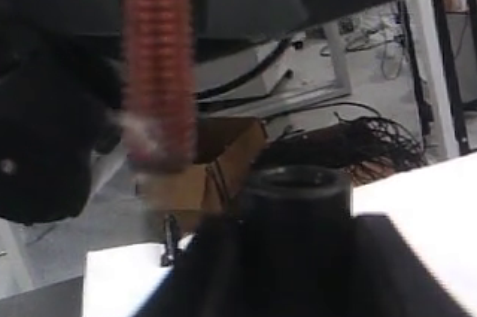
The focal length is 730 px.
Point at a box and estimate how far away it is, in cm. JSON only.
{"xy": [201, 191], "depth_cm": 193.5}
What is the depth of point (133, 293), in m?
0.625
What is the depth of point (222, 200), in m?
1.967
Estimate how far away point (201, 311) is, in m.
0.086
